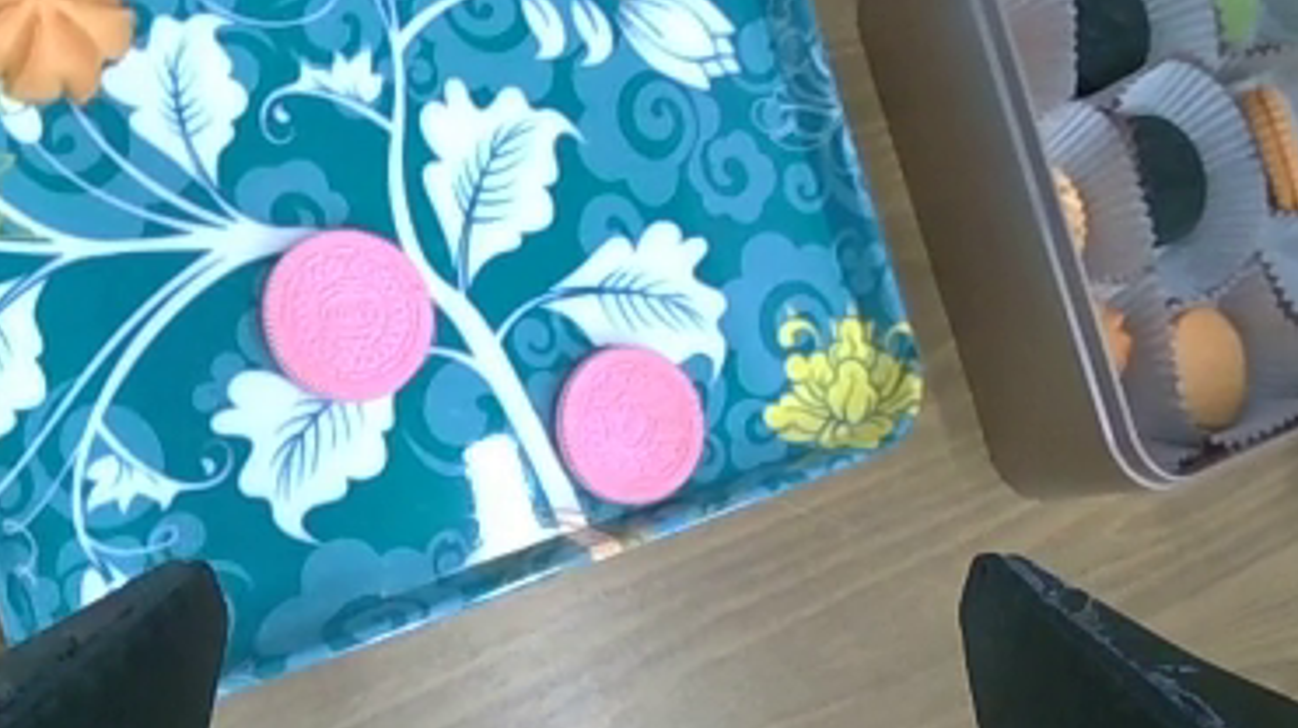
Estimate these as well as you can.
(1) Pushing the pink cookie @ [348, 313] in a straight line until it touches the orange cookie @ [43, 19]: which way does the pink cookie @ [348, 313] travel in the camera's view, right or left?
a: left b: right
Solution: a
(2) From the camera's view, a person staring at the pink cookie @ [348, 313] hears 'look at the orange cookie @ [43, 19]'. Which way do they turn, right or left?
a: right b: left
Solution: b
